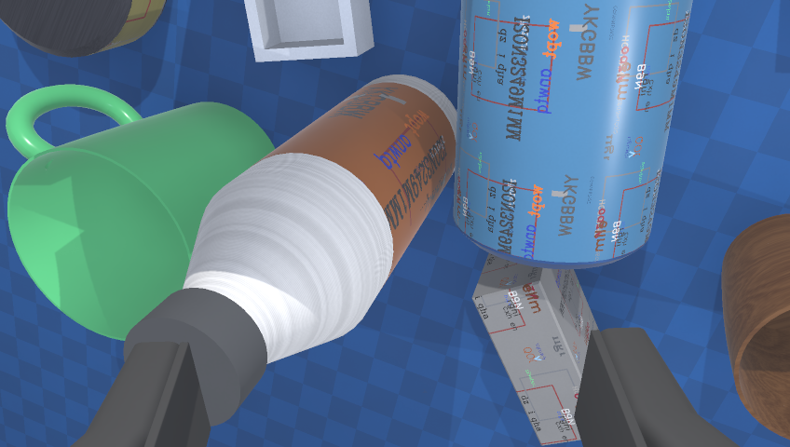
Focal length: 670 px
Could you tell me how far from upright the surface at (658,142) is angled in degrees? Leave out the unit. 26
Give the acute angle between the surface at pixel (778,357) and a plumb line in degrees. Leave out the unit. 5
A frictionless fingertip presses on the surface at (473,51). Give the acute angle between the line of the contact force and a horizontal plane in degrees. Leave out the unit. 41
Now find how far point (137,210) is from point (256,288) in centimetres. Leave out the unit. 19.5
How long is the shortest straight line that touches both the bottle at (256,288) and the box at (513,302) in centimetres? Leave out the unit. 3.5
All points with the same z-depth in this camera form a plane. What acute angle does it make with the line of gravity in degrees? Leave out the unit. 59
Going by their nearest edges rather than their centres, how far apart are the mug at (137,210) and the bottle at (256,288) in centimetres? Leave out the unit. 2.9
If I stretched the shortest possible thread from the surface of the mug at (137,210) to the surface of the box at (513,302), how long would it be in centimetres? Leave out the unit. 10.2
